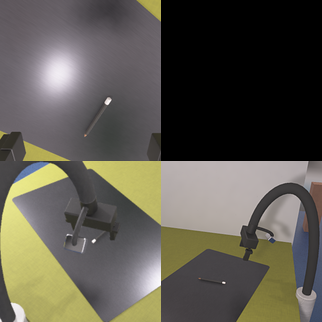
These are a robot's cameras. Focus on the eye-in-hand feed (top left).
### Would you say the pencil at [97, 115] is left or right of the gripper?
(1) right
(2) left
(1) right

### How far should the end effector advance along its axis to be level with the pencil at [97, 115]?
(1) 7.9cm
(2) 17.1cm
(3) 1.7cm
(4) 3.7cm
(2) 17.1cm

